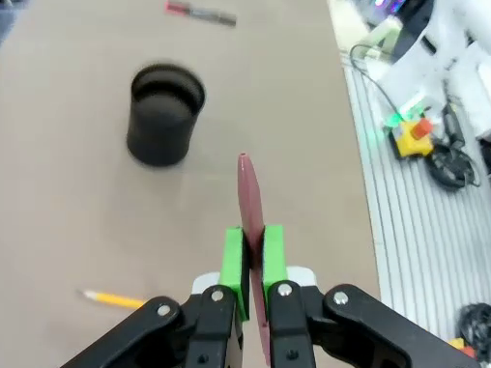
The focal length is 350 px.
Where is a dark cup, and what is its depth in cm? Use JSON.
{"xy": [168, 96], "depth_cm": 41.2}
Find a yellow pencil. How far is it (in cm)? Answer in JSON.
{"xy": [117, 300], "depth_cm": 33.3}
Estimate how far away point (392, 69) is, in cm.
84.3
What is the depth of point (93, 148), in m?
0.412
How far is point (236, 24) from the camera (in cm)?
61.6
